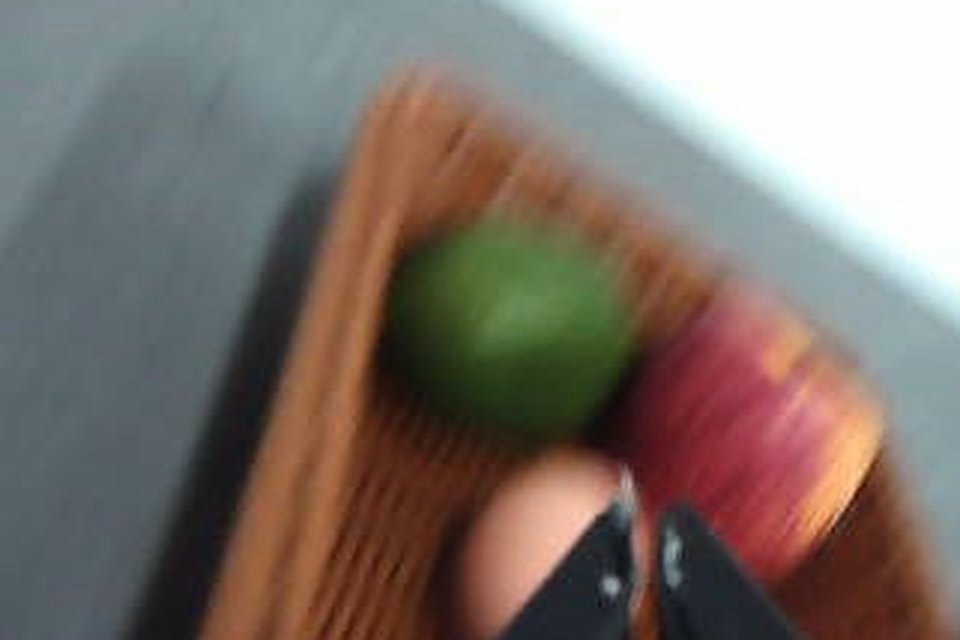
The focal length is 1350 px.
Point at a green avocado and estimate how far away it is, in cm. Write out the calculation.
Pixel: (509, 321)
Endpoints: (475, 423), (543, 229)
Apparent size = √((543 - 475)² + (423 - 229)²) = 206 px
Real size ≈ 5.5 cm
Distance = focal length · real size / apparent size = 1350 · 5.5 / 206 = 36.0 cm
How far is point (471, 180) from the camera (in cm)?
41.4
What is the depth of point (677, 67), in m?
0.773
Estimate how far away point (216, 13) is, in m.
0.478
